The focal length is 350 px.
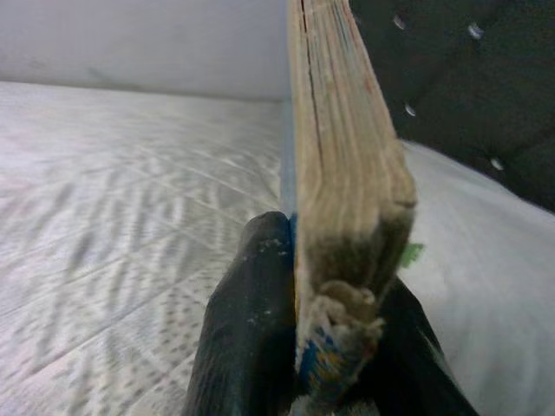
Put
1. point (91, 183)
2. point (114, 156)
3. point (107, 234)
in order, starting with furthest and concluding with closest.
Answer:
point (114, 156)
point (91, 183)
point (107, 234)

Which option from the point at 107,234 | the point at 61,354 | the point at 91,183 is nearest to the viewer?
the point at 61,354

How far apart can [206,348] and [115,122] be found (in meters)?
1.082

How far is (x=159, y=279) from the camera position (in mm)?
497

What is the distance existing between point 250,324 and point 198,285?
0.459 meters

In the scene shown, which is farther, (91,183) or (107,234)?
(91,183)

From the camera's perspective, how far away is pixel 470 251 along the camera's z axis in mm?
368

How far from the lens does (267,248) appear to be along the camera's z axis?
7.2 centimetres

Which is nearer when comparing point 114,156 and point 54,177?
point 54,177

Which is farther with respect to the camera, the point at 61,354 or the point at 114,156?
the point at 114,156

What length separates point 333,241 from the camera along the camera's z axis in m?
0.059

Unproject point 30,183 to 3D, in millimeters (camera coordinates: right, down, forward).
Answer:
(-480, -49, 675)

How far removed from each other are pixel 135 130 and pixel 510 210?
0.897 meters

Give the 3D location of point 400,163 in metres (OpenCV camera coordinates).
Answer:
(0.023, -0.009, 0.066)

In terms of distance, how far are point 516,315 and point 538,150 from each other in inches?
12.08

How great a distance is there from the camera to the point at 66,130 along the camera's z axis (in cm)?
91.3

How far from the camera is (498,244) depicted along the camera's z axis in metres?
0.374

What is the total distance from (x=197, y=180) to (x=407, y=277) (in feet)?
1.719

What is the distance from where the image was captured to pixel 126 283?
48.1 centimetres

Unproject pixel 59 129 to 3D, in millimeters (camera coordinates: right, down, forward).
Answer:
(-575, -207, 914)

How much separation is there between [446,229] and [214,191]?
47.3 centimetres

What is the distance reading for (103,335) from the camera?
0.407 metres

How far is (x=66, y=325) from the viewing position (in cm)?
41.3
